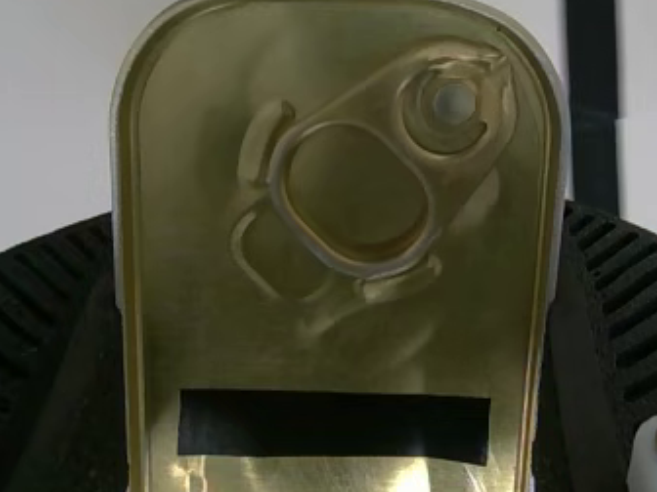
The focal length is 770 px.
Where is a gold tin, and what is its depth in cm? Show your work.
Position in the image: (339, 153)
Edge pixels: (124, 313), (544, 313)
Size in the image = 544 − 124 = 420 px
Actual size ≈ 5.0 cm
Depth = focal length × actual size ÷ size in the image = 770 × 5.0 ÷ 420 = 9.2 cm
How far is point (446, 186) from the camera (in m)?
0.09
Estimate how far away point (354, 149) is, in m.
0.09
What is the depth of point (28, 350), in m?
0.08
